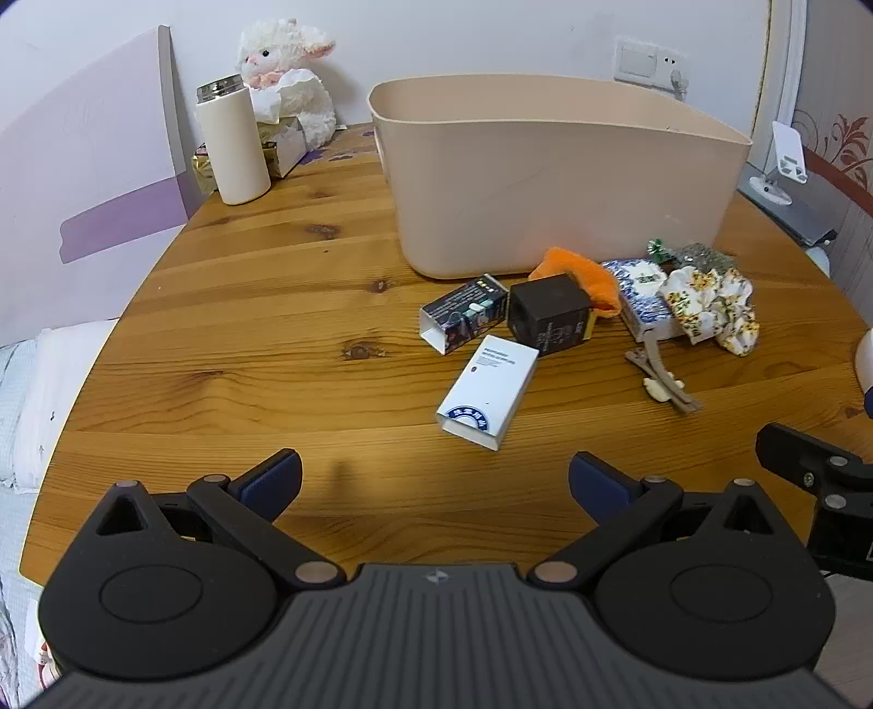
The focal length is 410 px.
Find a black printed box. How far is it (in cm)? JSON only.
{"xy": [459, 316], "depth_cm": 22.8}
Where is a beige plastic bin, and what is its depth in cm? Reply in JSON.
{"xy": [501, 168], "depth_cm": 21.2}
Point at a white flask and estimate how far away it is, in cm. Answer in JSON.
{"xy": [225, 114], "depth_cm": 33.9}
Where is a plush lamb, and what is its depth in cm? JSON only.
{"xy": [274, 48], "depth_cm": 42.7}
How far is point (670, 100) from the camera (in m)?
0.31
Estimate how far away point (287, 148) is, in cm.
46.5
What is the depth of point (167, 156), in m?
0.52
